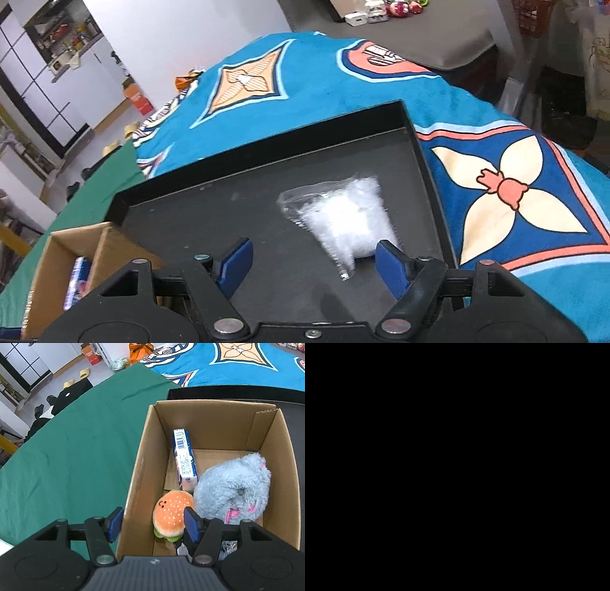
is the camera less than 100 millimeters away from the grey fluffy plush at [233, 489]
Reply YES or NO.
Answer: NO
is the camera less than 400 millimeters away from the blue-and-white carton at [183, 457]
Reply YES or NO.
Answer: YES
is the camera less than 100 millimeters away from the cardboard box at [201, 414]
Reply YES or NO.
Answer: NO
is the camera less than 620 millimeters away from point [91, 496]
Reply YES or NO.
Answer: YES
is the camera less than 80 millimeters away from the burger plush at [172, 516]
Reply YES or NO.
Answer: NO
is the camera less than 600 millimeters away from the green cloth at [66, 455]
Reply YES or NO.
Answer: YES
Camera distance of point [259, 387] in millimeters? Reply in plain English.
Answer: Estimated at 222 millimeters.
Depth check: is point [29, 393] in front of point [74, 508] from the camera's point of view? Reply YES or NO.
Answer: NO
